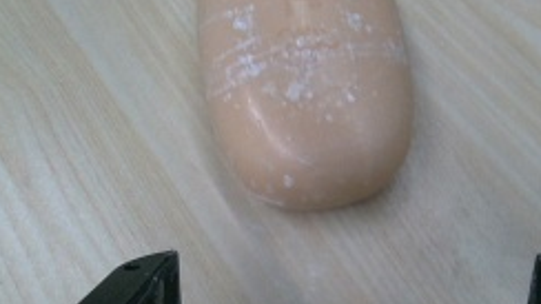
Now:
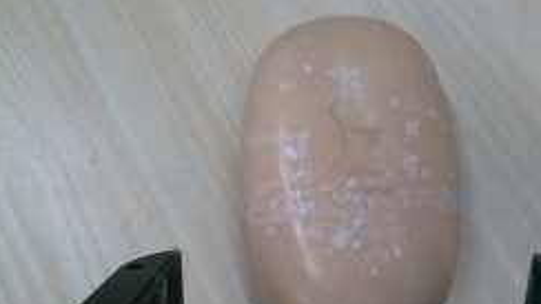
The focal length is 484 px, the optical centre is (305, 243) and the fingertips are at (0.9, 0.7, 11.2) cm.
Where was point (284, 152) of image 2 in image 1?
[234, 25]
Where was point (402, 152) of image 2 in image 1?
[344, 11]
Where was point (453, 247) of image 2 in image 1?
[405, 94]
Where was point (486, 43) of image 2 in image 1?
out of view
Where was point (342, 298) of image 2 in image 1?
[301, 146]
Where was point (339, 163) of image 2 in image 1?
[286, 26]
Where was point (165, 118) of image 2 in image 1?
[125, 38]
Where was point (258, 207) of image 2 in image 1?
[214, 79]
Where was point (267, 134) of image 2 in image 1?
[216, 13]
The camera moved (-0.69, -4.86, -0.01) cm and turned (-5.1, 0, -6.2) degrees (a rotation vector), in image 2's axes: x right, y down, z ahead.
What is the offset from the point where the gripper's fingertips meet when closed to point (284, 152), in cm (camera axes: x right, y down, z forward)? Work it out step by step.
Same point in image 1: (234, 25)
Lens distortion: small
Corrected for the turn = (234, 25) rotated by (5.1, 0, 6.2) degrees = (258, -36)
Parallax in y = -36 − 152 = -188 px
Pixels from centre = -36 − 243 = -279 px
Depth = (focal length × move down − pixels from centre × move ahead) / parallax = (484 × (-4.86) − (-279) × (-0.01)) / (-188) = (-2352.24 − 2.79) / (-188) = -2355.03 / (-188) = 12.5 cm
Right of the camera = (x − centre x) × depth / focal length = (284 − 305) × 12.5 / 484 = -0.5 cm
Down from the camera = (y − centre y) × depth / focal length = (152 − 243) × 12.5 / 484 = -2.4 cm
From the fingertips = (right, down, depth) − fingertips = (-0.5, -2.4, 12.5) − (0.9, 0.7, 11.2) = (-1.4, -3.1, 1.3) cm
Is that point where the fingertips would close? no
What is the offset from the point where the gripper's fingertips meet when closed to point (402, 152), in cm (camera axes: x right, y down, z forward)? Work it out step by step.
Same point in image 1: (344, 11)
Lens distortion: small
Corrected for the turn = (344, 11) rotated by (5.1, 0, 6.2) degrees = (374, -38)
Parallax in y = -38 − 152 = -190 px
Pixels from centre = -38 − 243 = -281 px
Depth = (focal length × move down − pixels from centre × move ahead) / parallax = (484 × (-4.86) − (-281) × (-0.01)) / (-190) = (-2352.24 − 2.81) / (-190) = -2355.05 / (-190) = 12.4 cm
Right of the camera = (x − centre x) × depth / focal length = (402 − 305) × 12.4 / 484 = 2.5 cm
Down from the camera = (y − centre y) × depth / focal length = (152 − 243) × 12.4 / 484 = -2.3 cm
From the fingertips = (right, down, depth) − fingertips = (2.5, -2.3, 12.4) − (0.9, 0.7, 11.2) = (1.6, -3.0, 1.2) cm
Is that point where the fingertips would close? no
